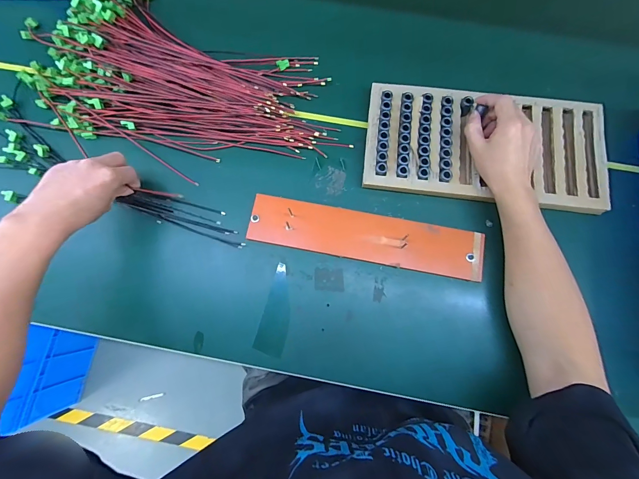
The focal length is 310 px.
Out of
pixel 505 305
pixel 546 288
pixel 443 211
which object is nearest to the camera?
pixel 546 288

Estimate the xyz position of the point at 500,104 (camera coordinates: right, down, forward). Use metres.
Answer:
(0.244, -0.182, 0.409)

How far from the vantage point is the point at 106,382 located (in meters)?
1.05

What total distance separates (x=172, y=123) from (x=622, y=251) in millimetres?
708

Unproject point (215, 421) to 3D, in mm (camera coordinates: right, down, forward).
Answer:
(-349, 611, 1049)

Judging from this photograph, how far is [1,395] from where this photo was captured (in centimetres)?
29.8

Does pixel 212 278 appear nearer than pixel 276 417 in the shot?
No

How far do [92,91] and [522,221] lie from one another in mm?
668

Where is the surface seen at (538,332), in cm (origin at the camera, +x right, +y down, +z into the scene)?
(26.9, 11.3, 37.8)

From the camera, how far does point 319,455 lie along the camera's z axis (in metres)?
0.29

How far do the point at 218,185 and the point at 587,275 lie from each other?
1.920ft

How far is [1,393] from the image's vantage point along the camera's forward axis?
0.978 ft

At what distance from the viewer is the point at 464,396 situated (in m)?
0.41

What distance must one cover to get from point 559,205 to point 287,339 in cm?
43.3

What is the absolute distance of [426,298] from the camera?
0.44 m

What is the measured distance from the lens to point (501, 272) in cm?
43.4

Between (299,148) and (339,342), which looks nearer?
(339,342)

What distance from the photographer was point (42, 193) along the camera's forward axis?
0.35 metres

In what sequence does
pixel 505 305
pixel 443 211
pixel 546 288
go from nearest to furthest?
pixel 546 288, pixel 505 305, pixel 443 211

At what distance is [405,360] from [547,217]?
320 millimetres

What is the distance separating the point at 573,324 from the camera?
36.6 cm

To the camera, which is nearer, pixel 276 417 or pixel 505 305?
pixel 276 417

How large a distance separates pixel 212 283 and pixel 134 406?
89.7 centimetres
